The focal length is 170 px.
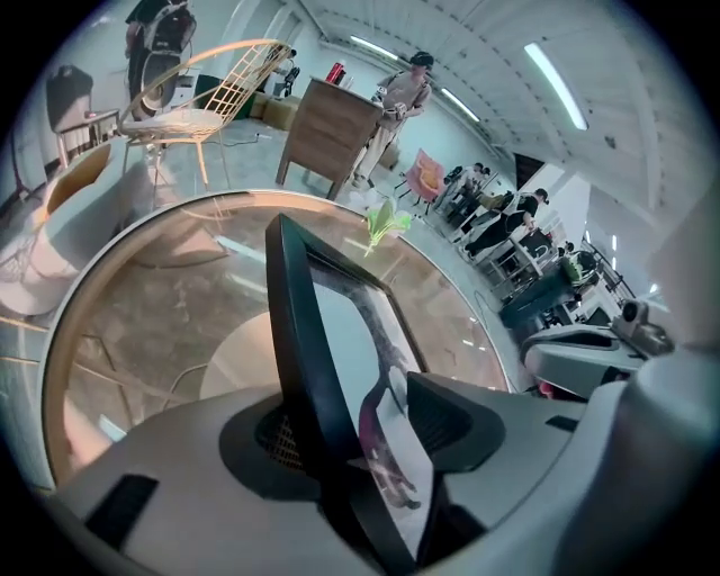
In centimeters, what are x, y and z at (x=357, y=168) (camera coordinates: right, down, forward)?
(-5.4, -142.1, 175.6)

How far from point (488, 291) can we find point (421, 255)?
2.49 meters

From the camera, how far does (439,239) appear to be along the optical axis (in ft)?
7.30

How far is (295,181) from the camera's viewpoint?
3.861ft

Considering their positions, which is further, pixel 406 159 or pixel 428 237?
pixel 406 159

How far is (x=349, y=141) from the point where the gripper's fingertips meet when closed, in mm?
1186

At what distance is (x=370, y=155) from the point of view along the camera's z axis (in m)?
1.62

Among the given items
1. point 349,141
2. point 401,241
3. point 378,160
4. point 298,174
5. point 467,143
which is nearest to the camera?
point 401,241

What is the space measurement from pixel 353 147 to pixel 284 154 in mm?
462

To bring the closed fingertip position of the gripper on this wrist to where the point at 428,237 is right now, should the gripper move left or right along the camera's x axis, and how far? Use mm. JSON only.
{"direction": "right", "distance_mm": 809}

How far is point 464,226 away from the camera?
118.33 inches

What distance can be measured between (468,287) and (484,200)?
2754 millimetres

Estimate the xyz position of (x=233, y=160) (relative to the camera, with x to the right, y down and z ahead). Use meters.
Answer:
(-1.042, -1.045, 0.984)

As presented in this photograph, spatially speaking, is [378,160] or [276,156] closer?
[276,156]

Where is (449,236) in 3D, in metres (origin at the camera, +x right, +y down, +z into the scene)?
(1.502, -0.890, 2.661)

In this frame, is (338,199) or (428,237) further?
(428,237)

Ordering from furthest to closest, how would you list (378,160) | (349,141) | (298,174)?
(378,160) → (298,174) → (349,141)

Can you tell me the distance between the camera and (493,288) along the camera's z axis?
236.7cm

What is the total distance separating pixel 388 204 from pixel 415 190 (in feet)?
8.74

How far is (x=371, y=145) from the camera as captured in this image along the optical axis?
5.037 feet

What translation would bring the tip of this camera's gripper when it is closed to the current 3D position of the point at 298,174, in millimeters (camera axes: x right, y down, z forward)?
(-564, -1057, 1174)

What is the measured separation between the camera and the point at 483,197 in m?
3.10

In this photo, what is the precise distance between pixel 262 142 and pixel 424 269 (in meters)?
2.41

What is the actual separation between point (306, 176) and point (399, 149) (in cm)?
427.0

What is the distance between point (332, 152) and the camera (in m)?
0.88

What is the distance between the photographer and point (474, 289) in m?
1.83
